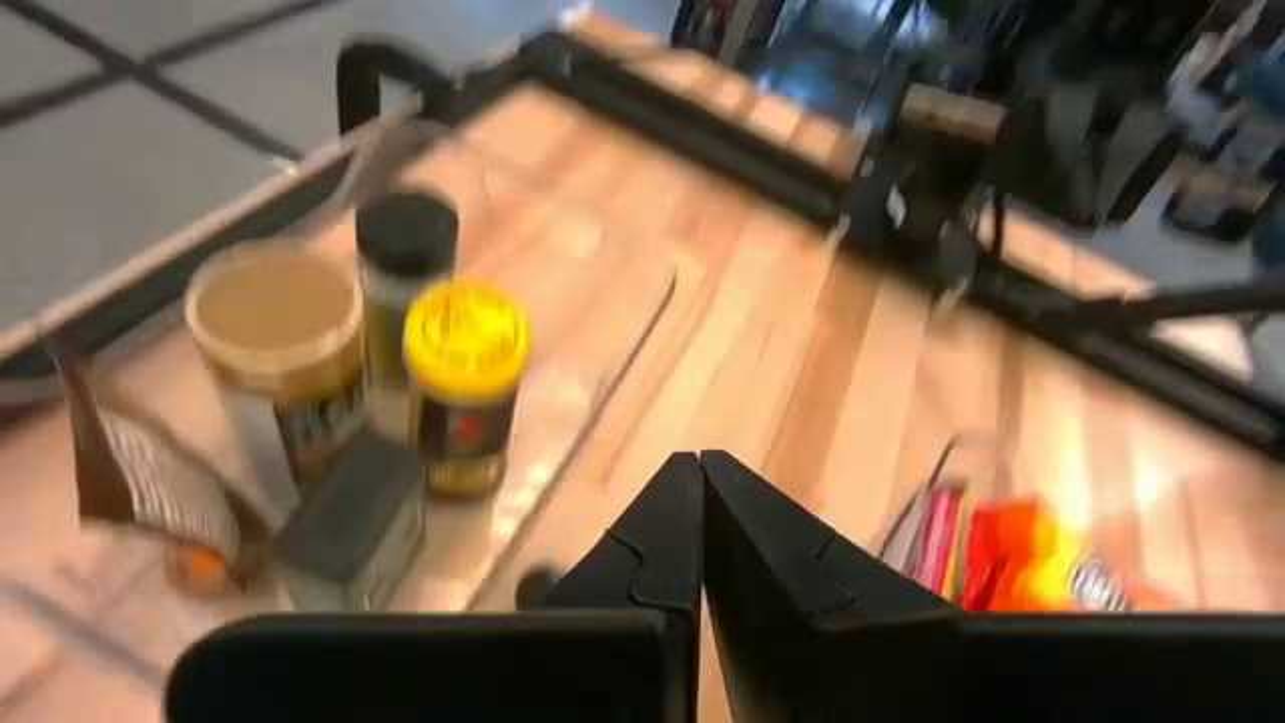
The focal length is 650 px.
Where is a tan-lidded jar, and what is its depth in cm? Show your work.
Pixel: (274, 300)
Edge pixels: (221, 396), (359, 335)
Size in pixels = sqrt((359 - 221)^2 + (396 - 335)^2) = 151 px
Real size ≈ 5.3 cm
Depth = focal length * real size / size in pixels = 650 * 5.3 / 151 = 22.8 cm
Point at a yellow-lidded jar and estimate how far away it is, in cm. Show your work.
Pixel: (466, 340)
Edge pixels: (416, 387), (519, 387)
Size in pixels = 519 - 416 = 103 px
Real size ≈ 3.9 cm
Depth = focal length * real size / size in pixels = 650 * 3.9 / 103 = 24.6 cm
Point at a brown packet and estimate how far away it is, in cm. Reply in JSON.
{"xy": [153, 491], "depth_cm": 19.9}
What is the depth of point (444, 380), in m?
0.24
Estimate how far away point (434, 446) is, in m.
0.28
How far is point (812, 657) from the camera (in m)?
0.06
